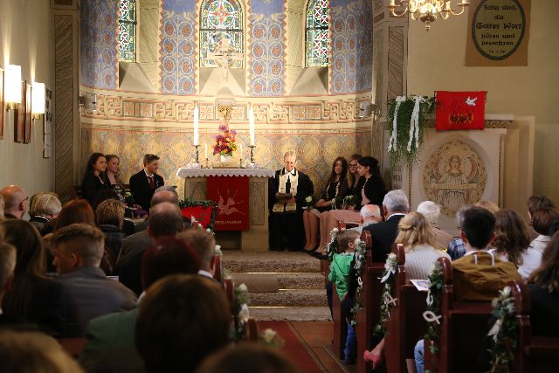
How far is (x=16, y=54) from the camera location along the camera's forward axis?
9227 mm

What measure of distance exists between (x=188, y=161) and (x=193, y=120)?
708mm

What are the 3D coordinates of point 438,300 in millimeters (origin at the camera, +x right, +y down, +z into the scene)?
(872, 624, 4535)

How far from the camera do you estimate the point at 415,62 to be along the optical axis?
12062mm

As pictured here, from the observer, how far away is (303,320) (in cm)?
927

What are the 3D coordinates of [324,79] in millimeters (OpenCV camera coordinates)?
(778, -1842, 14258)

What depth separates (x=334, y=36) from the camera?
1417 cm

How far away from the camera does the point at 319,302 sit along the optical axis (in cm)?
998

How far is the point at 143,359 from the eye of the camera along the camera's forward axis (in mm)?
1985

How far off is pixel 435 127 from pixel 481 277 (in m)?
6.53

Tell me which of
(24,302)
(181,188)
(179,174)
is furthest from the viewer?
(181,188)

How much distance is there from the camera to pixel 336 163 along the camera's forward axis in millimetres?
12758

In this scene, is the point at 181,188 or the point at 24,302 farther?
the point at 181,188

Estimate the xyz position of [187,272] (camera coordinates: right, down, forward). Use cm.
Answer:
(-33, 31, 294)

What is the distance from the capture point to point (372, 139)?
1286 centimetres

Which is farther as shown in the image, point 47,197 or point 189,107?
point 189,107

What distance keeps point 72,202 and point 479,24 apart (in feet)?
26.7

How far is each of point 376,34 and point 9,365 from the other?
464 inches

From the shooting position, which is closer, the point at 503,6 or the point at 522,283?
the point at 522,283

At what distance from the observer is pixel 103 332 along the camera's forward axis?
2861mm

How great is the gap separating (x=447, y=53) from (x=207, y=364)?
36.8 ft

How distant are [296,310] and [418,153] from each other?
274 centimetres

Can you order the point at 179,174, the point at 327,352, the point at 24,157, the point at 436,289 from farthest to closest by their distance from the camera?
the point at 179,174
the point at 24,157
the point at 327,352
the point at 436,289
